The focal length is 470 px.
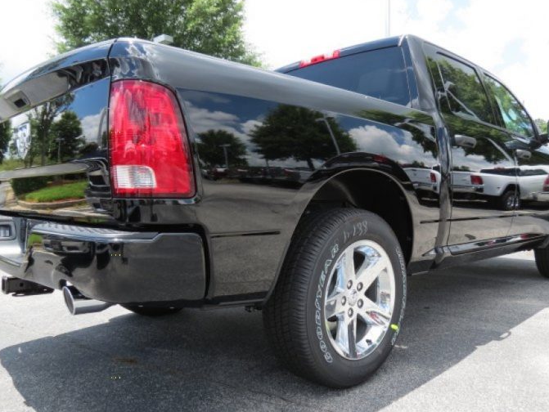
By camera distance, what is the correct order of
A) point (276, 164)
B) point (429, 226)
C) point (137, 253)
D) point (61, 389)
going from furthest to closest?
point (429, 226) → point (61, 389) → point (276, 164) → point (137, 253)

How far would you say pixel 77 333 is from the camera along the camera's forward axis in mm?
2977

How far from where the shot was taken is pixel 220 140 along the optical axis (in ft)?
5.48

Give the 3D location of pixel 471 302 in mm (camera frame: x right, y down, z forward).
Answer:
(1560, 768, 3692)

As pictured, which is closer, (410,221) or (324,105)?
(324,105)

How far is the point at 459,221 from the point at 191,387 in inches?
70.6

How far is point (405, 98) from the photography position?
9.21 feet

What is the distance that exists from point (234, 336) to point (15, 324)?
60.5 inches

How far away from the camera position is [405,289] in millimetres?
2374

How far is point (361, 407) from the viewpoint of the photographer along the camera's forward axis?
1.95m

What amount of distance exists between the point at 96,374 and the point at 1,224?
2.81 feet

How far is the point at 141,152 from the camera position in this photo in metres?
1.55

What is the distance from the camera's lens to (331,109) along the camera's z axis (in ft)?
6.76

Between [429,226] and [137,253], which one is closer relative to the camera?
[137,253]

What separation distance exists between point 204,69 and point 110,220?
63 centimetres

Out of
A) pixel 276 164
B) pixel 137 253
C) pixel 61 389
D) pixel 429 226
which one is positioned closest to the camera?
pixel 137 253

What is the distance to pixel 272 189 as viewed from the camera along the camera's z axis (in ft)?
5.87

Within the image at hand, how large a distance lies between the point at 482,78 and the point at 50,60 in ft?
9.94

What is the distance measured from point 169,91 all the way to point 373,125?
1052 millimetres

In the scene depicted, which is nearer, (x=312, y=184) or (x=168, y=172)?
(x=168, y=172)

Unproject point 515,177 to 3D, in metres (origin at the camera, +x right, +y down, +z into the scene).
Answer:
(1.75, -0.20, 3.40)

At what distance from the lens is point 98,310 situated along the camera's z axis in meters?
1.73

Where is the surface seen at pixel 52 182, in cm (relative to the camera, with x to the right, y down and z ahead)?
(-91, -10, 192)
